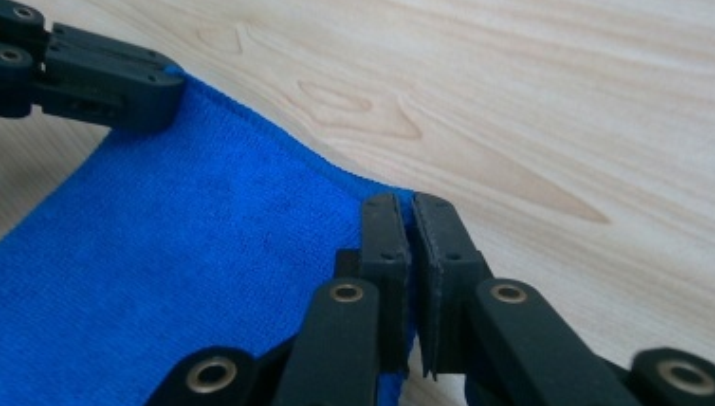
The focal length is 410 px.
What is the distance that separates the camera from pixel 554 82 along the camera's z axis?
6.47 inches

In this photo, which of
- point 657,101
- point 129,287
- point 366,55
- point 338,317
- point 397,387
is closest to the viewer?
point 338,317

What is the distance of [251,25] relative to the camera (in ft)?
0.67

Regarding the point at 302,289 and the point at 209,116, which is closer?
the point at 302,289

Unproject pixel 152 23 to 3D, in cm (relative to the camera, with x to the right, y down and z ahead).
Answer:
(-10.7, -9.4, 21.6)

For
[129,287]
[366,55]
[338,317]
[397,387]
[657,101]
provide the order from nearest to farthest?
1. [338,317]
2. [397,387]
3. [129,287]
4. [657,101]
5. [366,55]

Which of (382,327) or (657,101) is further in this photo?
(657,101)

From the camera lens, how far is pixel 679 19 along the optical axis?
0.561ft

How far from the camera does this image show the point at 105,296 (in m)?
0.13

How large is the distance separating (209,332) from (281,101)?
0.331 feet

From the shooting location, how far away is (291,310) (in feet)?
0.38

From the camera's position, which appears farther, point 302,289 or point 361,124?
point 361,124

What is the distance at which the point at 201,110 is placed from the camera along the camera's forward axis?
0.538 feet

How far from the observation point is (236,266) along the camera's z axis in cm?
13.2

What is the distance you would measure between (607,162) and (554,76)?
44 millimetres

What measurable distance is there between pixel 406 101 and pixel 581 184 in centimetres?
7.4

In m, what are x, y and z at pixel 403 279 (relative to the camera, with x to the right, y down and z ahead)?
(0.008, 0.014, 0.076)

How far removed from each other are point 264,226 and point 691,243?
0.453ft

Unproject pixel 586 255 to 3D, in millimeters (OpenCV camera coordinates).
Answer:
(74, 17, 131)

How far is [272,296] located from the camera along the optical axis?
122 millimetres

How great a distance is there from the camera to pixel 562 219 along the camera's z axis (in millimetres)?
138

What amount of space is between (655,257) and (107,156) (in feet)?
0.65

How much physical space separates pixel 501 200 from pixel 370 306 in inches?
3.65
